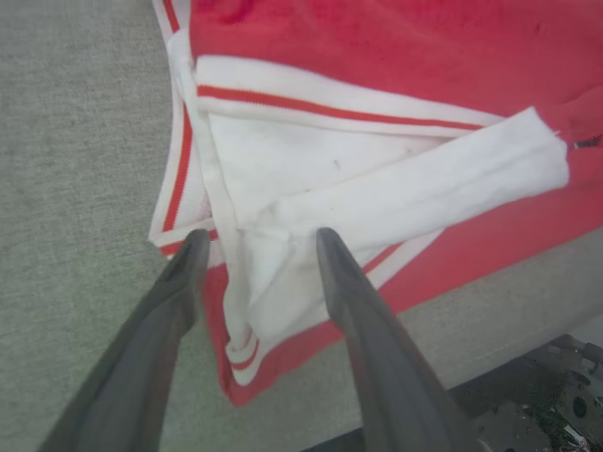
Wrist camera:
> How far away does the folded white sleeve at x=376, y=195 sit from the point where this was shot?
126 millimeters.
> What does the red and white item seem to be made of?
Soft knit fabric
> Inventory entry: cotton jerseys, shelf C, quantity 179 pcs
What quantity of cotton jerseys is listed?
The listed quantity of cotton jerseys is 179 pcs.
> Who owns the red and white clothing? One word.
Unknown
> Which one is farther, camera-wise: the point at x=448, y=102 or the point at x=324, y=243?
The point at x=448, y=102.
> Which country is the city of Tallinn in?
Estonia
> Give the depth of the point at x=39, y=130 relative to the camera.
106 millimeters.
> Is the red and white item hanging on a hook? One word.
No
